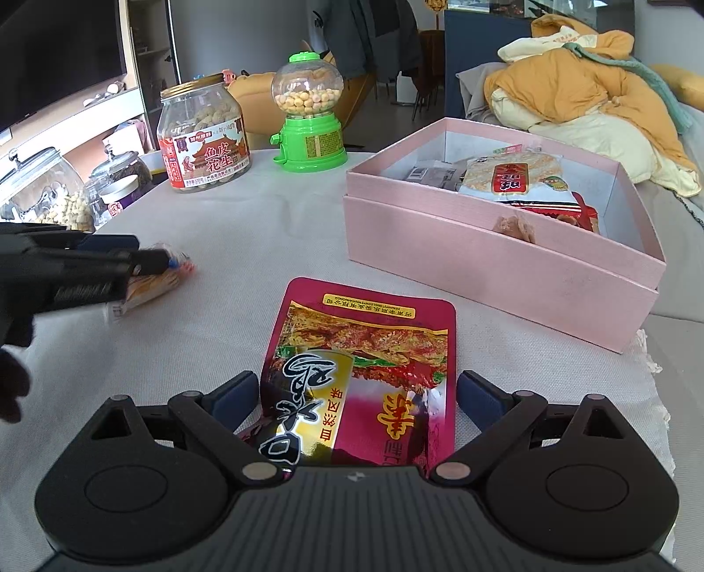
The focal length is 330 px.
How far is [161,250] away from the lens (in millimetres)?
185

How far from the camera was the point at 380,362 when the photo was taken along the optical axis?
0.433 ft

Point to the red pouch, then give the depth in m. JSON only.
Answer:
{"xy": [365, 356], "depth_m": 0.134}

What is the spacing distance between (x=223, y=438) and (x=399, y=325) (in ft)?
0.328

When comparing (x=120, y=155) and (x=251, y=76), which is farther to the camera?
(x=251, y=76)

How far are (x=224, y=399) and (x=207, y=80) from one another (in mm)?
376

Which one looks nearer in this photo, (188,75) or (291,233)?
(291,233)

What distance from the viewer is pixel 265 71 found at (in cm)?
304.1

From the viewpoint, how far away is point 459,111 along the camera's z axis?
1259 millimetres

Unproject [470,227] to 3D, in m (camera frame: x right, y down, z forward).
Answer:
(0.060, -0.037, 0.163)

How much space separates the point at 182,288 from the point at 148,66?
251.8cm

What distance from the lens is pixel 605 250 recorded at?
126 mm

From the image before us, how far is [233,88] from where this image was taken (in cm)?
129.5

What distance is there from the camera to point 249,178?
363 mm

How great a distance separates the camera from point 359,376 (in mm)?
127

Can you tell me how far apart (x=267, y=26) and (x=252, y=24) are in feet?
1.117

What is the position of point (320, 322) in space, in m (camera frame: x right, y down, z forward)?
(-0.016, 0.012, 0.151)

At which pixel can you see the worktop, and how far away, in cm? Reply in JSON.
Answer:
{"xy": [272, 229], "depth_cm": 26.6}

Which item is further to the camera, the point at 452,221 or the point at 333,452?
the point at 452,221
